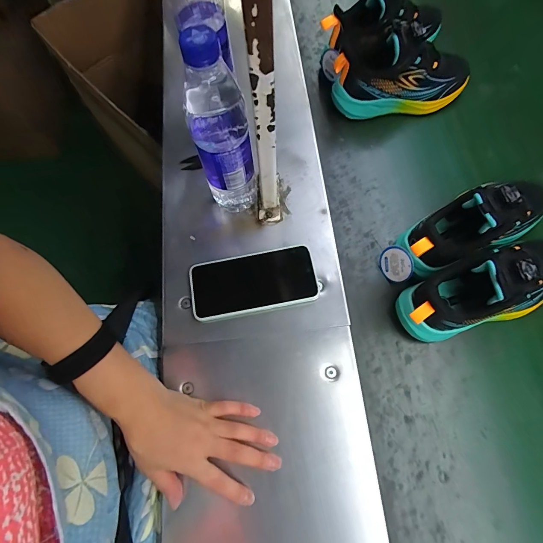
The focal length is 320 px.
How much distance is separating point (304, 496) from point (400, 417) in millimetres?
143

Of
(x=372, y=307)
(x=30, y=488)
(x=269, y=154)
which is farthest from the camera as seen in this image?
(x=372, y=307)

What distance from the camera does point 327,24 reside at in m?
0.47

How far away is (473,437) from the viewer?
372 millimetres

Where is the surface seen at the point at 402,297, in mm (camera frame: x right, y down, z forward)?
(166, 33, 407)

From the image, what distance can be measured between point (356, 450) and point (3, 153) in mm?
1572

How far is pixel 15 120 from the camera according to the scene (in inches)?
44.52

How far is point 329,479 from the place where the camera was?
0.36 m

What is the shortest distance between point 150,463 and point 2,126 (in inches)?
54.51

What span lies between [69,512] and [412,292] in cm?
39.4

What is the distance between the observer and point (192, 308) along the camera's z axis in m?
0.41

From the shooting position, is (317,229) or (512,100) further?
(512,100)

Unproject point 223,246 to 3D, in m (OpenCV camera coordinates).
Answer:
(-0.065, -0.034, 0.437)

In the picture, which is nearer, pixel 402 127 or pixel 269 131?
pixel 269 131

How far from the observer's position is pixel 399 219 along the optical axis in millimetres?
465

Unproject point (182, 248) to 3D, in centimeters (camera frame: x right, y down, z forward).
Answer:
(-12.2, -3.2, 44.1)

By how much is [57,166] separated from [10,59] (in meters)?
0.44

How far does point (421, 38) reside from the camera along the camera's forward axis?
43.8 centimetres

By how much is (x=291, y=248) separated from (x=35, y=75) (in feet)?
3.61

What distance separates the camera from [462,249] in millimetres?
387

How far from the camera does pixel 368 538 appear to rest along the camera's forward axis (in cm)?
33.3

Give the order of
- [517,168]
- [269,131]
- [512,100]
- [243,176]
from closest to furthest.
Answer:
[269,131] < [243,176] < [517,168] < [512,100]

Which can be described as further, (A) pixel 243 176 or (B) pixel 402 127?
(B) pixel 402 127
